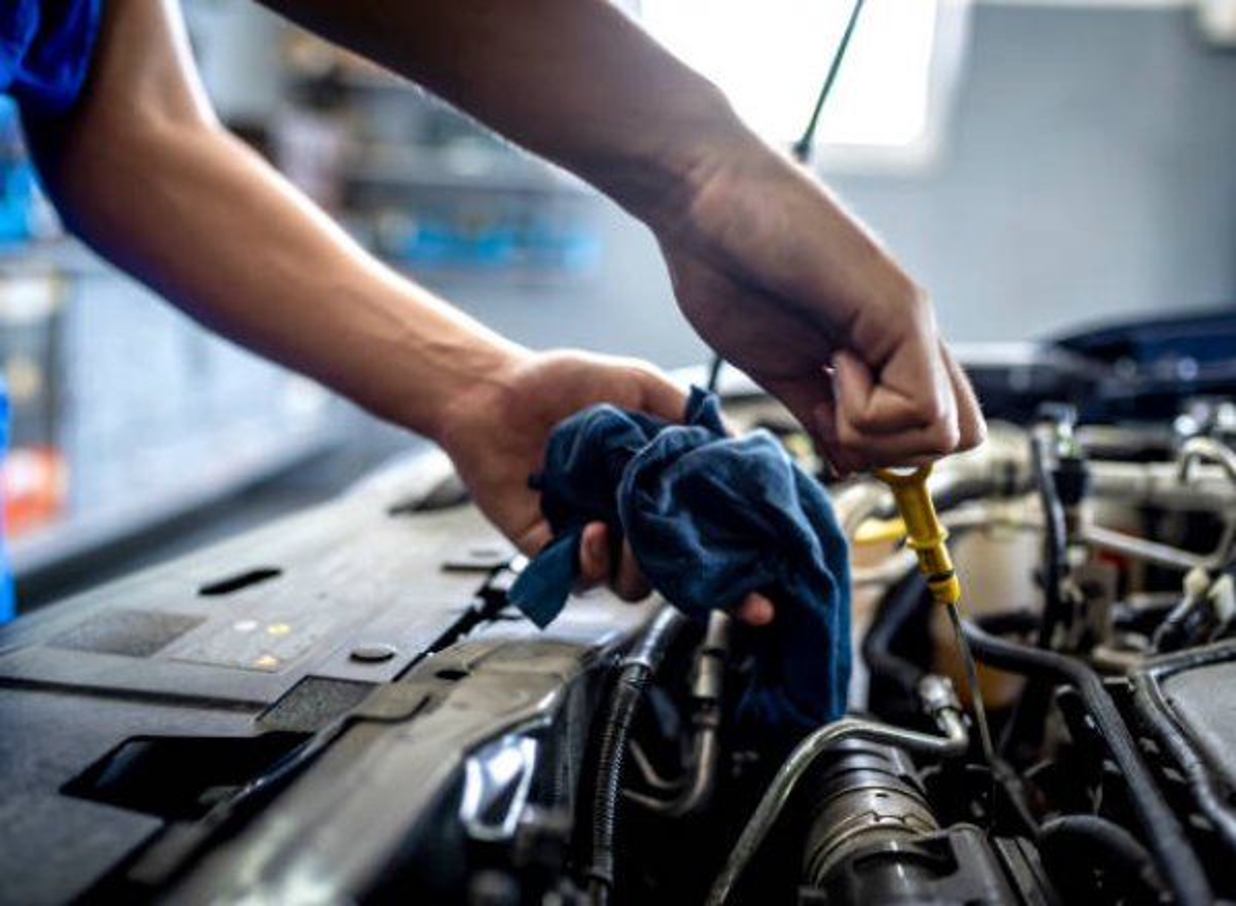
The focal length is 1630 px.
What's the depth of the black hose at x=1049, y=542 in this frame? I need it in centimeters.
Its depth is about 107.6 cm.
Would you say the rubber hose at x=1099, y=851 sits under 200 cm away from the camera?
yes
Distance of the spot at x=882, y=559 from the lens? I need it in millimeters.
Maybe 1211 mm.
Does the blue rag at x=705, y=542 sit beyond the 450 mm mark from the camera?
yes
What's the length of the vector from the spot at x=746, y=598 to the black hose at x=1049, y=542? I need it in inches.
Straight line: 10.2 in.
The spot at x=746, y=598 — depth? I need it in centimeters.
That's 93.0 cm.
